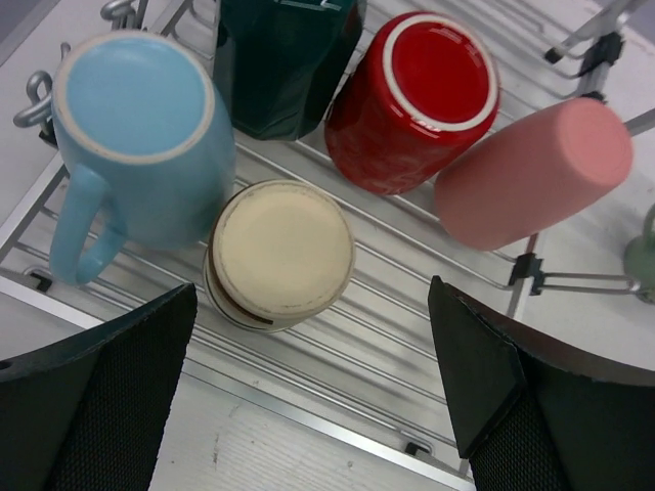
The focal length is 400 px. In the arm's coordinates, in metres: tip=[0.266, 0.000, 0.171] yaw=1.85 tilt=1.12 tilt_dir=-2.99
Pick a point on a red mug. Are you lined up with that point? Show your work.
Red mug: pixel (420, 99)
Spot straight below the gripper: (298, 320)
Error right in the image ~ 0.060 m
Error up in the image ~ 0.114 m
Image right, in the arm's axes = (cos(yaw), sin(yaw)) = (cos(1.85), sin(1.85)) = (-0.276, 0.961)
Image up, in the arm's axes = (-sin(yaw), cos(yaw)) = (-0.961, -0.276)
Move = error right * image right + error up * image up = 0.060 * (-0.276, 0.961) + 0.114 * (-0.961, -0.276) = (-0.126, 0.026) m
Target = tip + move = (0.266, 0.000) + (-0.126, 0.026) = (0.140, 0.026) m
Length of the move = sqrt((-0.126)**2 + 0.026**2) = 0.129 m
Lined up (within 0.02 m)? 0.129 >= 0.02, so no
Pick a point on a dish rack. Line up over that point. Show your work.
Dish rack: pixel (353, 373)
Spot straight below the gripper: (298, 320)
Error right in the image ~ 0.070 m
Error up in the image ~ -0.028 m
Image right, in the arm's axes = (cos(yaw), sin(yaw)) = (cos(1.85), sin(1.85)) = (-0.276, 0.961)
Image up, in the arm's axes = (-sin(yaw), cos(yaw)) = (-0.961, -0.276)
Move = error right * image right + error up * image up = 0.070 * (-0.276, 0.961) + (-0.028) * (-0.961, -0.276) = (0.008, 0.075) m
Target = tip + move = (0.266, 0.000) + (0.008, 0.075) = (0.274, 0.075) m
Length of the move = sqrt(0.008**2 + 0.075**2) = 0.075 m
Lined up already (within 0.02 m)? 0.075 >= 0.02, so no
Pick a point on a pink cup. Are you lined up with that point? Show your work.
Pink cup: pixel (556, 161)
Spot straight below the gripper: (298, 320)
Error right in the image ~ 0.130 m
Error up in the image ~ 0.082 m
Image right, in the arm's axes = (cos(yaw), sin(yaw)) = (cos(1.85), sin(1.85)) = (-0.276, 0.961)
Image up, in the arm's axes = (-sin(yaw), cos(yaw)) = (-0.961, -0.276)
Move = error right * image right + error up * image up = 0.130 * (-0.276, 0.961) + 0.082 * (-0.961, -0.276) = (-0.115, 0.102) m
Target = tip + move = (0.266, 0.000) + (-0.115, 0.102) = (0.151, 0.102) m
Length of the move = sqrt((-0.115)**2 + 0.102**2) = 0.154 m
Lined up (within 0.02 m)? 0.154 >= 0.02, so no
